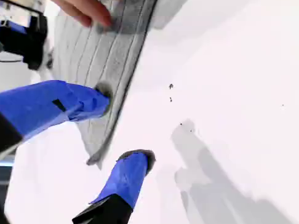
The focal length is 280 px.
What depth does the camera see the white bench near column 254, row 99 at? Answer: 12.2 cm
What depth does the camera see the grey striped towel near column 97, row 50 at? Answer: 28.8 cm
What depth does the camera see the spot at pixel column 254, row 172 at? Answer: 11.6 cm
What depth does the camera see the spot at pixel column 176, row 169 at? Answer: 15.8 cm
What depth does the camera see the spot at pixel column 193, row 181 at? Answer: 14.6 cm
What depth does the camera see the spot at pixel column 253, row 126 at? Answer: 12.0 cm
